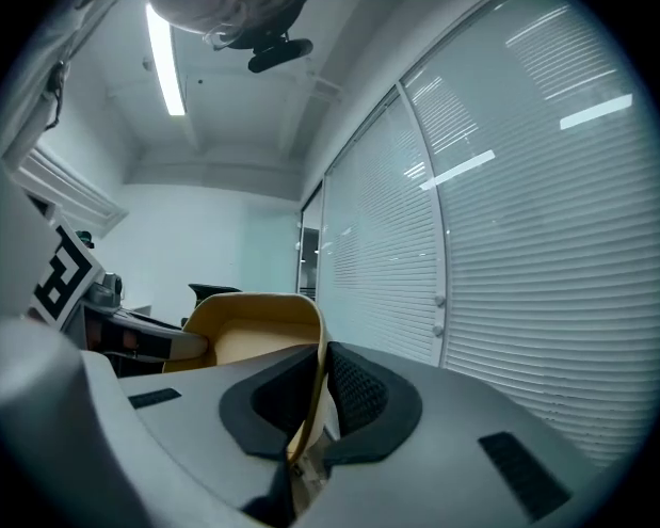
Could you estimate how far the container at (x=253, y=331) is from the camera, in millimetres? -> About 148 mm
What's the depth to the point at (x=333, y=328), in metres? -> About 1.079 m
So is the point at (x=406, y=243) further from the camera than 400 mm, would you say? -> Yes
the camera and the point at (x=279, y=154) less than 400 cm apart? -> Yes
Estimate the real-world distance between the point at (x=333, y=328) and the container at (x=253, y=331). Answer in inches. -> About 39.8 in
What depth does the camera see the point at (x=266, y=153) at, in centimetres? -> About 230.6 cm
